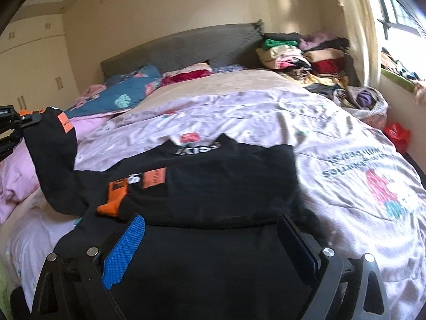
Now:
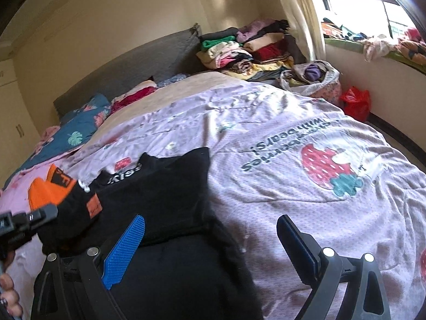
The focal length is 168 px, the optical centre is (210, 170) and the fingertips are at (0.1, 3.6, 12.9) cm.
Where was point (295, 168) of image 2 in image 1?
[362, 185]
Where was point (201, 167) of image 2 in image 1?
[291, 163]
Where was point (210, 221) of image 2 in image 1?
[308, 214]
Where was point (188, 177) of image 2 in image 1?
[279, 169]
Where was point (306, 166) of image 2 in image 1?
[369, 186]
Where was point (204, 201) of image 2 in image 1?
[299, 196]
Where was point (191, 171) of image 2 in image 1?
[282, 165]
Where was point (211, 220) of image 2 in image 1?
[308, 214]
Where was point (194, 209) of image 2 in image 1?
[290, 201]
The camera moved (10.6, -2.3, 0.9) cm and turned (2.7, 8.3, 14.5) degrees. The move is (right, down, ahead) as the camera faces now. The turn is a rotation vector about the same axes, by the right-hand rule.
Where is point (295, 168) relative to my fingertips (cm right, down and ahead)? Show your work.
Match in image 1: (362, 185)
Lens distortion: too large to triangulate
Estimated depth ≈ 22.6 cm
Right of the camera ≈ 12.5 cm
Down from the camera ≈ -0.3 cm
Offset = (right, down, depth) - fingertips = (12.5, -0.3, 22.6) - (0.1, 3.6, 12.9) = (12.4, -3.9, 9.7) cm
Would the fingertips close on that exact spot? no
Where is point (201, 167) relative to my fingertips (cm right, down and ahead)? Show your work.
Match in image 1: (291, 163)
Lens distortion: too large to triangulate
Estimated depth ≈ 26.8 cm
Right of the camera ≈ -1.6 cm
Down from the camera ≈ -0.4 cm
Offset = (right, down, depth) - fingertips = (-1.6, -0.4, 26.8) - (0.1, 3.6, 12.9) = (-1.7, -4.0, 13.9) cm
Would the fingertips close on that exact spot? no
